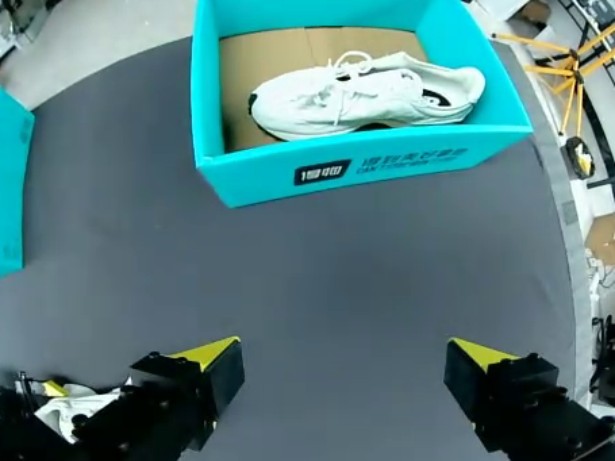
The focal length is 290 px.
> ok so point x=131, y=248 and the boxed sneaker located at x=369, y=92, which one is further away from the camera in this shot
Point x=131, y=248
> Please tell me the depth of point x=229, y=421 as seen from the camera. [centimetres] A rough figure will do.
30 centimetres
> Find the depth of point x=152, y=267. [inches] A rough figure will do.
13 inches
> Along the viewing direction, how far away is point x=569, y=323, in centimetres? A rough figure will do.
36 centimetres
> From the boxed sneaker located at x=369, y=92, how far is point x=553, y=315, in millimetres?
504 millimetres
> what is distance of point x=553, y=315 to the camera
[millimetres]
364 millimetres
